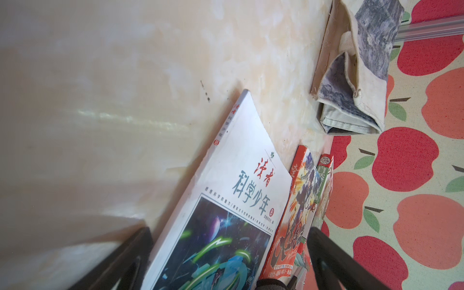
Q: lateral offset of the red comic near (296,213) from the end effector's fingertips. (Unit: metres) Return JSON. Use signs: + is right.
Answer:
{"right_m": 0.122}
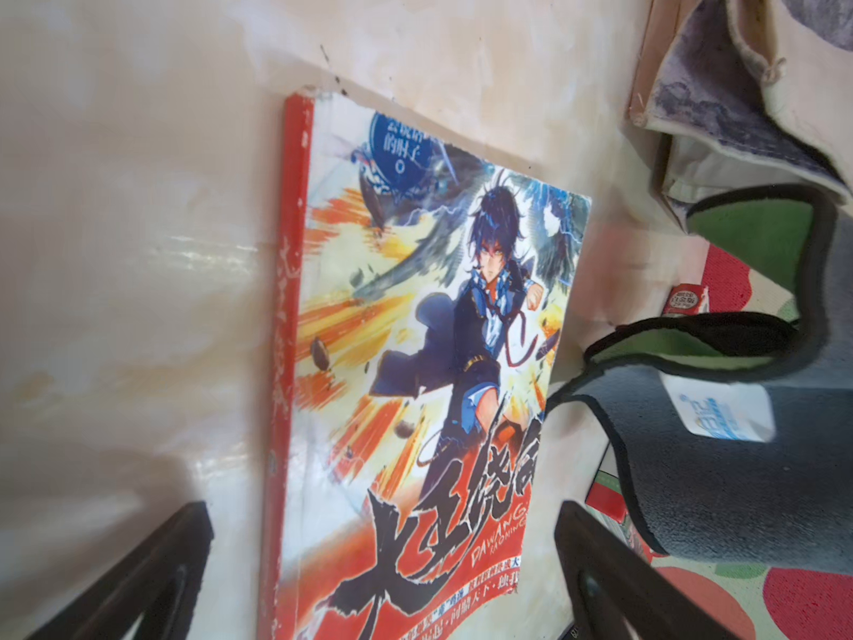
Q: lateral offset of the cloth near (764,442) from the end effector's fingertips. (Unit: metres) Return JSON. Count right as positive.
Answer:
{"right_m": 0.182}
